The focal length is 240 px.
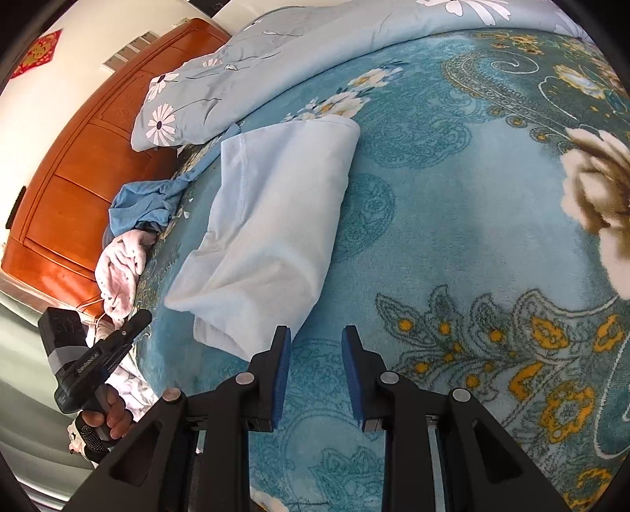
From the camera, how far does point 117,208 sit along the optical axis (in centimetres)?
53.4

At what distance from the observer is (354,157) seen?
227 millimetres

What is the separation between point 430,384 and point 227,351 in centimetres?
18.8

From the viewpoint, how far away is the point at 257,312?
164 millimetres

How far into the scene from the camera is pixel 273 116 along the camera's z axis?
424 millimetres

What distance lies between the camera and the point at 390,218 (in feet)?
0.57

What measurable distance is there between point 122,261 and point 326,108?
0.61 metres

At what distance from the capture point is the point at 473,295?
118mm

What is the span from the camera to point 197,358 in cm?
25.5

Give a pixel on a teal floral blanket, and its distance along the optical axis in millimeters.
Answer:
(452, 205), 145 millimeters

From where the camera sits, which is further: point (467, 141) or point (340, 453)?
point (467, 141)

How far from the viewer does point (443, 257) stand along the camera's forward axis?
138 mm

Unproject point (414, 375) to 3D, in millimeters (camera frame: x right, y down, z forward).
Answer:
(58, 60, 122)

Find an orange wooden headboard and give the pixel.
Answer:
(79, 166)

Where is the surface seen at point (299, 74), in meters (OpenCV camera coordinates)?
(-0.032, -0.431, 0.399)

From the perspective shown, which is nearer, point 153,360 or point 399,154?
point 399,154

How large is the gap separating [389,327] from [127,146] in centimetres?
109.5

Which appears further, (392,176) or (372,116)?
(372,116)

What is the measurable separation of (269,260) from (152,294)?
1.343ft
